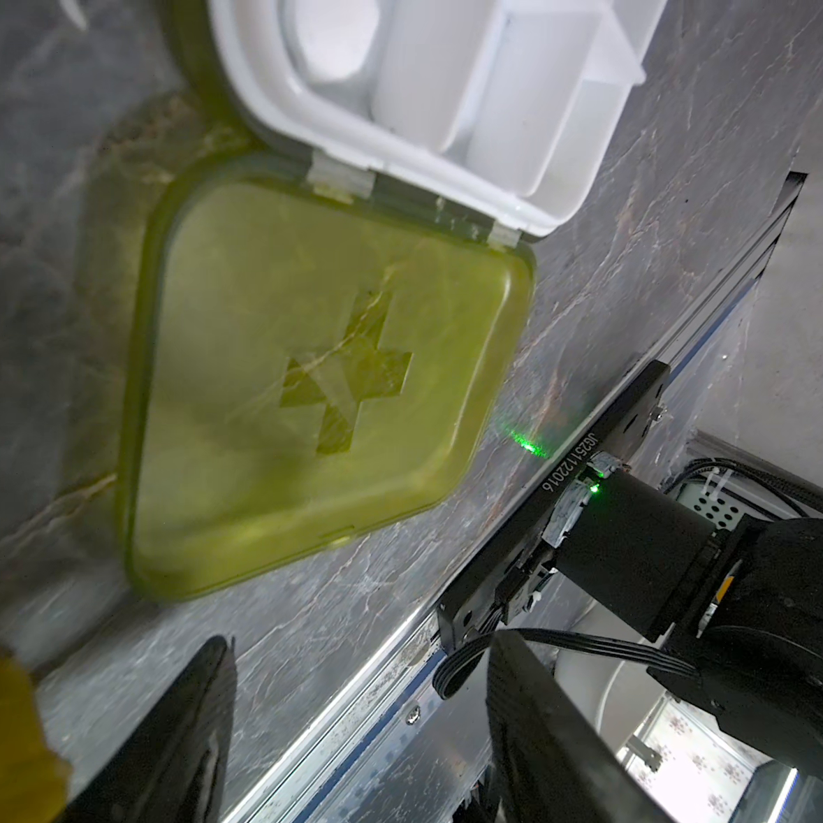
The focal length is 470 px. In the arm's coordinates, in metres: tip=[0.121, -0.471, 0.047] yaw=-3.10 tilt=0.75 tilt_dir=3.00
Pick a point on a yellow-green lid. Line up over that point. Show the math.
Yellow-green lid: pixel (328, 321)
Going straight down, the gripper lands at: (271, 561)
Gap right in the image: about 0.017 m
Gap up in the image: about 0.056 m
Image right, in the arm's axes = (cos(yaw), sin(yaw)) = (cos(-3.10), sin(-3.10)) = (-0.999, -0.042)
Image up, in the arm's axes = (-sin(yaw), cos(yaw)) = (0.042, -0.999)
Move = gap right * image right + gap up * image up = 0.017 * (-0.999, -0.042) + 0.056 * (0.042, -0.999) = (-0.015, -0.057) m
Goal = tip + move = (0.121, -0.471) + (-0.015, -0.057) = (0.106, -0.528) m
Length of the move = sqrt((-0.015)^2 + (-0.057)^2) = 0.059 m
Lined up before the move (within 0.02 m)? 0.059 >= 0.02, so no
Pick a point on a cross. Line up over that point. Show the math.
Cross: pixel (351, 373)
Going straight down, the gripper lands at: (271, 561)
Gap right in the image: about 0.024 m
Gap up in the image: about 0.043 m
Image right, in the arm's axes = (cos(yaw), sin(yaw)) = (cos(-3.10), sin(-3.10)) = (-0.999, -0.042)
Image up, in the arm's axes = (-sin(yaw), cos(yaw)) = (0.042, -0.999)
Move = gap right * image right + gap up * image up = 0.024 * (-0.999, -0.042) + 0.043 * (0.042, -0.999) = (-0.022, -0.044) m
Goal = tip + move = (0.121, -0.471) + (-0.022, -0.044) = (0.099, -0.515) m
Length of the move = sqrt((-0.022)^2 + (-0.044)^2) = 0.049 m
Lined up before the move (within 0.02 m)? 0.049 >= 0.02, so no
